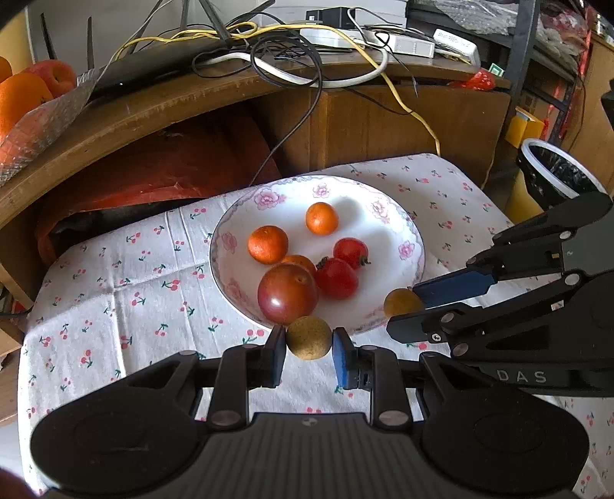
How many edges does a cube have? Twelve edges
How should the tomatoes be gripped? Gently, to avoid squashing them
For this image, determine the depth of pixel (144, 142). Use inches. 11.9
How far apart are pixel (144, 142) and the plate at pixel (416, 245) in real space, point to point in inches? 13.6
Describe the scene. A black gripper reaches over a table covered with a white cloth printed with small red flowers, while a second black robot arm comes in from the right. Round red and orange fruits or vegetables sit on a floral dish, and each gripper has a small round orange-brown item at its tip. Behind the table are a wooden shelf, tangled cables and some white electronic devices.
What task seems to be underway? Moving small round produce with robot grippers
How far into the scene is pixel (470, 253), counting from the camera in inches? 10.7
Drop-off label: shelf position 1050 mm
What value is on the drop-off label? The drop-off label says 1050 mm.
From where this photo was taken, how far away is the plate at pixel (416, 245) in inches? 9.3
